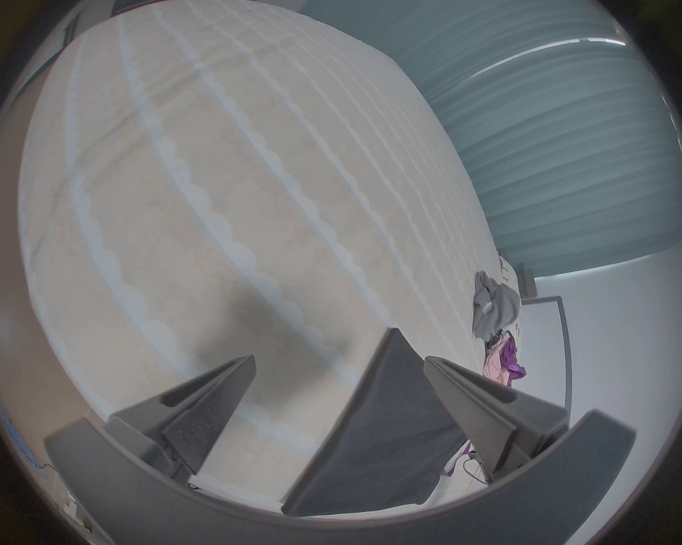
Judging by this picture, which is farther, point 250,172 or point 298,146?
point 298,146

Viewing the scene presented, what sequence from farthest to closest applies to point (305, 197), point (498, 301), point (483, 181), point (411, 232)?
point (483, 181) → point (498, 301) → point (411, 232) → point (305, 197)

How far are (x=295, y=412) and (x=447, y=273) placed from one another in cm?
35.0

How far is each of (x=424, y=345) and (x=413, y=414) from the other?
101 millimetres

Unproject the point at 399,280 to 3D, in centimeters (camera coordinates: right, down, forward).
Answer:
(7.8, 1.0, 23.5)

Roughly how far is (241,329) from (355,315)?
106 millimetres

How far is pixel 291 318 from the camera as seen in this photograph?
0.462ft

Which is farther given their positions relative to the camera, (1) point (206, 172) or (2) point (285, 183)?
(2) point (285, 183)

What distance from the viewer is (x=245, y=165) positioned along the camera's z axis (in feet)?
0.437

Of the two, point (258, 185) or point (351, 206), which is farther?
point (351, 206)

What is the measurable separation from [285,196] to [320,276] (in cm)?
7.9

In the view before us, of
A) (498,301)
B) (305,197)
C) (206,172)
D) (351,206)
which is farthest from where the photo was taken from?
(498,301)

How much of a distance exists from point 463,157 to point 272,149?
5.012 feet

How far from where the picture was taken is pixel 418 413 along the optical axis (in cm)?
20.3

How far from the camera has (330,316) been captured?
16.3 centimetres

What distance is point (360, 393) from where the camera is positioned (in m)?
0.165

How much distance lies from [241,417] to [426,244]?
33.5 centimetres

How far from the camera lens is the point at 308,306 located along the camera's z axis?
0.497 feet

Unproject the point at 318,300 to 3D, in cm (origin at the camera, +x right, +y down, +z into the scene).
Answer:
(-1.9, 2.4, 15.8)

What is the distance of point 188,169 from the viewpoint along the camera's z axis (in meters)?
0.103

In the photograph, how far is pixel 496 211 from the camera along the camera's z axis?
1.148 meters

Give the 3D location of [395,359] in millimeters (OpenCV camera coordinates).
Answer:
(64, 100, 195)

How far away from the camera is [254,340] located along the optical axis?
0.396ft
